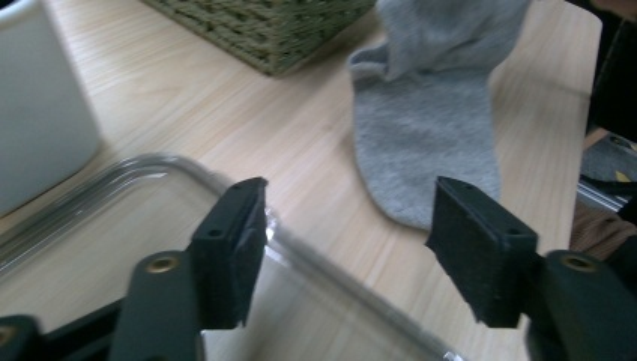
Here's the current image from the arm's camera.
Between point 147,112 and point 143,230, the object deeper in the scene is point 147,112.
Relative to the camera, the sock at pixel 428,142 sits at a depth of 18 cm.
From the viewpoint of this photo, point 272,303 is 13 cm away.
